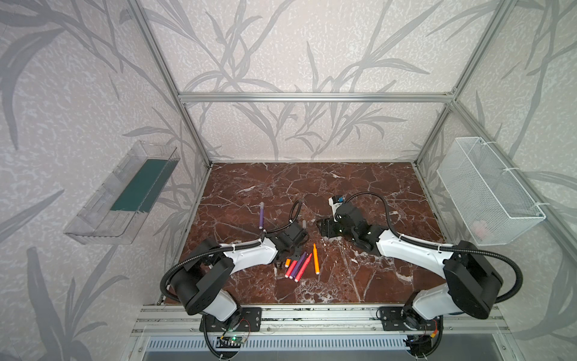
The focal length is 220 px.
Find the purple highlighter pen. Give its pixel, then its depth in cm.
(261, 221), 99.1 cm
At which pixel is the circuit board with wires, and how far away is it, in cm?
(221, 342), 72.7 cm
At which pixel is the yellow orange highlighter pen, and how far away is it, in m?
(315, 257), 0.884 m
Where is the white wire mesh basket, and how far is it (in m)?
(499, 210), 0.624 m
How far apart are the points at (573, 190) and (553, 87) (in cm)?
28.8
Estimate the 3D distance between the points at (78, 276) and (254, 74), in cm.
85.1
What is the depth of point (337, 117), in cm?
107.5
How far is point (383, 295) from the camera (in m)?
0.808
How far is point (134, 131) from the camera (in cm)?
74.2
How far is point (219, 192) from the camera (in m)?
1.106
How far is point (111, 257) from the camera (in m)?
0.665
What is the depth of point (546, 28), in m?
0.626
